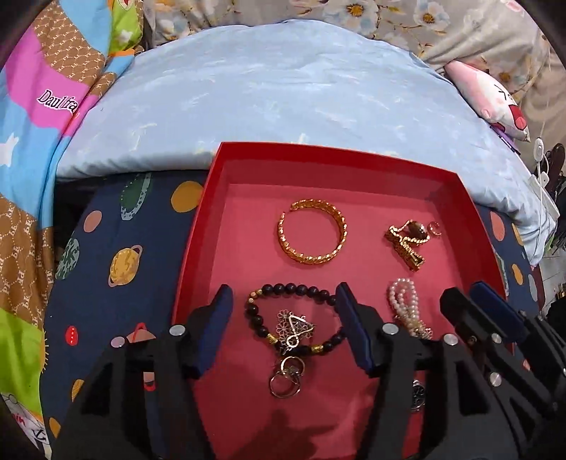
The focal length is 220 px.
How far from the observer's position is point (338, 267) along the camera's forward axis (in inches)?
6.42

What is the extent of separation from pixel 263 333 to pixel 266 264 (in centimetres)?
5.2

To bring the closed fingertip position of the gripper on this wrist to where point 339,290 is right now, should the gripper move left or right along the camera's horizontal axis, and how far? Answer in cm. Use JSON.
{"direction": "right", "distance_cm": 3.1}

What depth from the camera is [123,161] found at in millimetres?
174

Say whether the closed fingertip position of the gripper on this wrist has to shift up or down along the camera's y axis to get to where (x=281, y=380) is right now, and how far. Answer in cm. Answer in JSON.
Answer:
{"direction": "down", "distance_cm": 6.3}

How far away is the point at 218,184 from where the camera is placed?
0.16 meters

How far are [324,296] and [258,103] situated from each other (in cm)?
21.8

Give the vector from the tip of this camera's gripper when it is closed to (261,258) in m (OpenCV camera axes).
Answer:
(-0.016, -0.014, 0.033)

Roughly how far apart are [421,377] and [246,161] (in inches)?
9.06

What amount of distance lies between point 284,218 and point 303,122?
109 mm

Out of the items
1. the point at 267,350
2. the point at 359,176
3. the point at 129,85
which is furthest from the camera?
the point at 129,85

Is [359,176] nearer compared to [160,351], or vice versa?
[160,351]

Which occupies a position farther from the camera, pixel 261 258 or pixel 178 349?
pixel 261 258

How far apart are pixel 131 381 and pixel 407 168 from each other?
0.789 ft

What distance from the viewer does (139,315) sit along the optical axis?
5.15 inches

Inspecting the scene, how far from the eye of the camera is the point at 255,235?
0.17 meters

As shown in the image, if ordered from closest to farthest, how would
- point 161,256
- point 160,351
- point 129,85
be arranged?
1. point 160,351
2. point 161,256
3. point 129,85

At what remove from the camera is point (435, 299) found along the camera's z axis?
0.15 meters

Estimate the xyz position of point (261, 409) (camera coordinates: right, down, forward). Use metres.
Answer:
(-0.014, 0.116, 0.105)

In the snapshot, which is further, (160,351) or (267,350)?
(267,350)

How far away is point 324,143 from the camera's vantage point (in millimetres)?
194

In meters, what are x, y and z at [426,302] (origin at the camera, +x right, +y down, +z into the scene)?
(0.123, 0.062, 0.149)

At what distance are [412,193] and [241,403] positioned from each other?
0.788ft

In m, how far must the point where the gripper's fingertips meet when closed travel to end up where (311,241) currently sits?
0.05

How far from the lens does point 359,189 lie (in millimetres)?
198

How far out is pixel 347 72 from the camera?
1.105ft

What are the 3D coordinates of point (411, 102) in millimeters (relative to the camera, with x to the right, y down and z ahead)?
(244, -240, 305)
